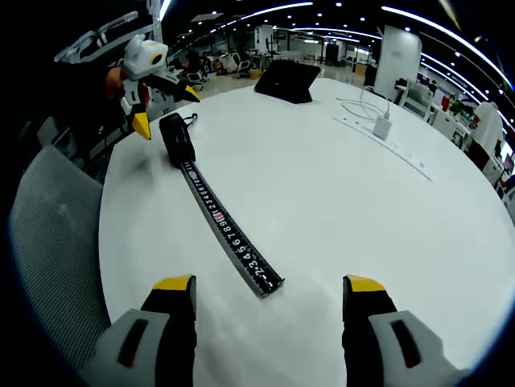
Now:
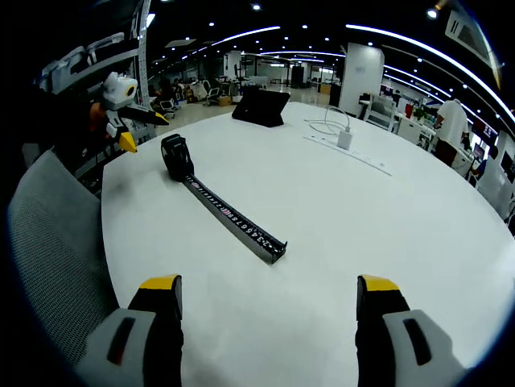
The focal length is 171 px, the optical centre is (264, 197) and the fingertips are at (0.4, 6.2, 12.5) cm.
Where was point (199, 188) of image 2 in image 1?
[195, 179]
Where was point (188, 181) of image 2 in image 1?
[186, 168]
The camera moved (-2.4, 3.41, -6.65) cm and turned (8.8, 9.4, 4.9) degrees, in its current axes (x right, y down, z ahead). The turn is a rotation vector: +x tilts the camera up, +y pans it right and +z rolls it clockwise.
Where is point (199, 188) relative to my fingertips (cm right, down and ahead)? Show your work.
Match in image 1: (195, 179)
Lens distortion: small
Without the rotation = (195, 179) rotated by (-8.8, -9.4, -4.9) degrees = (160, 213)
Disparity in x = 160 - 199 = -39 px
Pixels from centre = 160 - 264 = -104 px
Depth = (focal length × move right - pixels from centre × move ahead) / disparity = (171 × (-2.4) - (-104) × (-6.65)) / (-39) = (-410.4 - 691.6) / (-39) = -1102 / (-39) = 28.3 cm
Right of the camera ≈ -11.3 cm
Down from the camera ≈ -1.7 cm
From the fingertips = (right, down, depth) - fingertips = (-11.3, -1.7, 28.3) - (0.4, 6.2, 12.5) = (-11.7, -7.9, 15.8) cm
Is that point where the fingertips would close? no
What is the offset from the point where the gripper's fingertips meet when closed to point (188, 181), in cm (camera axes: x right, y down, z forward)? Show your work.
Match in image 1: (186, 168)
Lens distortion: small
Without the rotation = (186, 168) rotated by (-8.8, -9.4, -4.9) degrees = (149, 202)
Disparity in x = 149 - 188 = -39 px
Pixels from centre = 149 - 264 = -115 px
Depth = (focal length × move right - pixels from centre × move ahead) / disparity = (171 × (-2.4) - (-115) × (-6.65)) / (-39) = (-410.4 - 764.75) / (-39) = -1175.15 / (-39) = 30.1 cm
Right of the camera ≈ -14.3 cm
Down from the camera ≈ -3.2 cm
From the fingertips = (right, down, depth) - fingertips = (-14.3, -3.2, 30.1) - (0.4, 6.2, 12.5) = (-14.7, -9.4, 17.6) cm
Is that point where the fingertips would close? no
